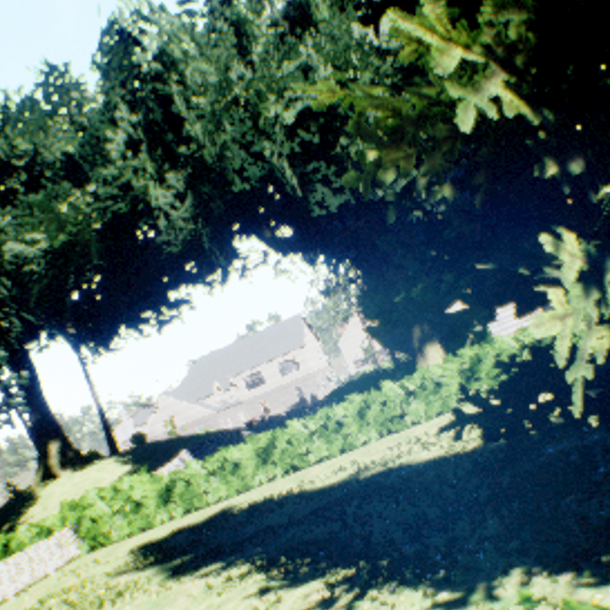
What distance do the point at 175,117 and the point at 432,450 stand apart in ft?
76.4

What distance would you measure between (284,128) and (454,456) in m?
18.1

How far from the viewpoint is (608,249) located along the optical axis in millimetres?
7235

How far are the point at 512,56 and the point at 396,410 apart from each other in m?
20.8

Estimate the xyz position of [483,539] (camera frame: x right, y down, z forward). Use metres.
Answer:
(2.47, 3.24, 9.37)

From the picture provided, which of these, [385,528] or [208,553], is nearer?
[385,528]

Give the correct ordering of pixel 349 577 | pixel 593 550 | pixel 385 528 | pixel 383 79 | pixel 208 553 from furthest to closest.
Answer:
pixel 383 79
pixel 208 553
pixel 385 528
pixel 349 577
pixel 593 550

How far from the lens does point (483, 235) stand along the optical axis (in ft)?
30.7

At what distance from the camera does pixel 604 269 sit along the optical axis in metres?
6.45

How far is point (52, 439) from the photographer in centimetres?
5470

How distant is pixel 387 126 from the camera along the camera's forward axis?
25.2ft

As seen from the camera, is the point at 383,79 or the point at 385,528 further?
the point at 383,79

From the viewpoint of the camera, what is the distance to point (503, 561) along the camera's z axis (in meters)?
8.32

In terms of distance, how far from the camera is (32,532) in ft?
125

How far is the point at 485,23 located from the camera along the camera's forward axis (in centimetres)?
638

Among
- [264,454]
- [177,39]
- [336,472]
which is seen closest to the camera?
[336,472]

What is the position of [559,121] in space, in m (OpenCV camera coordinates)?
(2.63, -1.83, 7.47)

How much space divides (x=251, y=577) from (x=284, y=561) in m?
0.74

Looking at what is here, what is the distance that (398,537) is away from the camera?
37.7ft

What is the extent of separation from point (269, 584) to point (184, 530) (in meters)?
12.9

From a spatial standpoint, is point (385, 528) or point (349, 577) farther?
point (385, 528)

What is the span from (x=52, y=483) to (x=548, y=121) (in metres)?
53.2

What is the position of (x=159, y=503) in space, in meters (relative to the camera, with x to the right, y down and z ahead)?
(-5.81, 8.15, 28.52)
